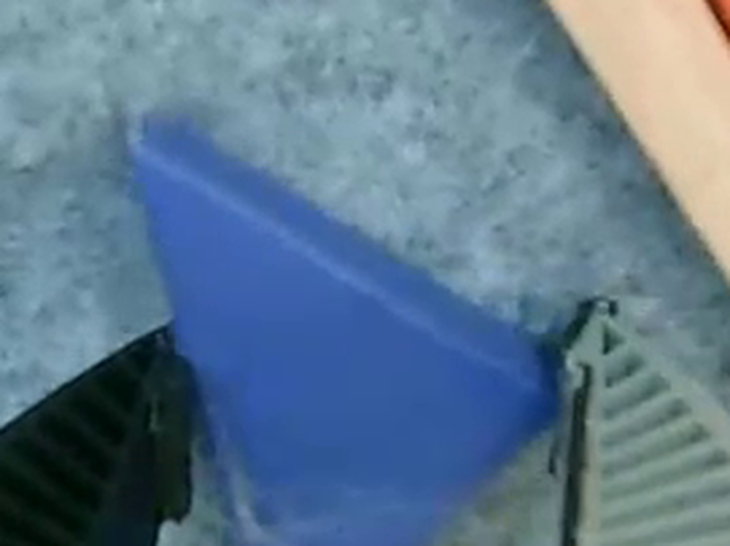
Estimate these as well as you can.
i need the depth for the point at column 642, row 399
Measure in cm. 11.0 cm.
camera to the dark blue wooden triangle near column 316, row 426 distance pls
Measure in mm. About 118 mm from the camera.
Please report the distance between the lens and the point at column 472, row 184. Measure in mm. It's 112 mm away.
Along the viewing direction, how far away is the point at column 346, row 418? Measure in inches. 4.6 in, roughly.
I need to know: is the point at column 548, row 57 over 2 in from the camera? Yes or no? yes
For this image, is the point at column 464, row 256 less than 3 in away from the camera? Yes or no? no
